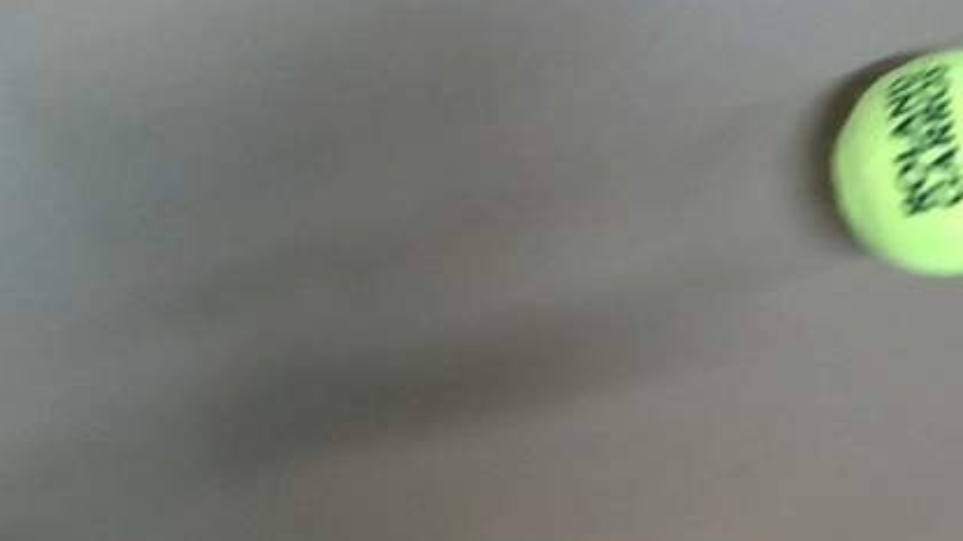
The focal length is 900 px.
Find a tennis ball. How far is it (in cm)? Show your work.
Pixel: (954, 152)
Endpoints: (952, 49), (952, 272)
Size in the image = 272 - 49 = 223 px
Real size ≈ 6.6 cm
Depth = focal length · real size / size in the image = 900 · 6.6 / 223 = 26.6 cm
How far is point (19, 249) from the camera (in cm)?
30.7
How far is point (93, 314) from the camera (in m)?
0.32
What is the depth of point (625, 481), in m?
0.36
